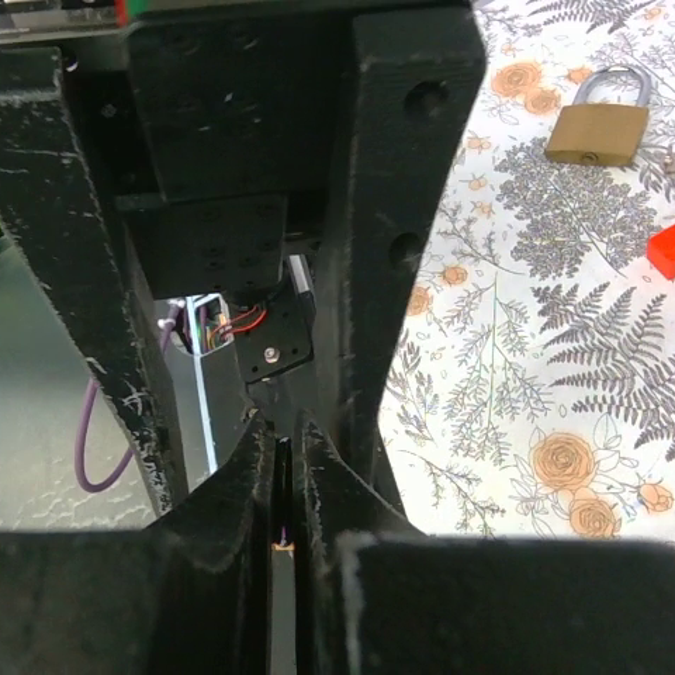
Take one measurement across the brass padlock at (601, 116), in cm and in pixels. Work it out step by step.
Real span ≈ 6.3 cm
Edges: (572, 104), (643, 134)
Span in the image = sqrt((643 - 572)^2 + (134 - 104)^2) = 77 px
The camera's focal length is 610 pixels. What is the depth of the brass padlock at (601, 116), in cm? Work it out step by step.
Distance from the camera = focal length * real span / span in the image = 610 * 6.3 / 77 = 49.9 cm
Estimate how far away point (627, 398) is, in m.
0.407
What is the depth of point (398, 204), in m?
0.118
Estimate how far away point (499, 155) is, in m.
0.537
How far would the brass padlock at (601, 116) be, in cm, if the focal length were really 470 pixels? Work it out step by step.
Distance from the camera = focal length * real span / span in the image = 470 * 6.3 / 77 = 38.5 cm
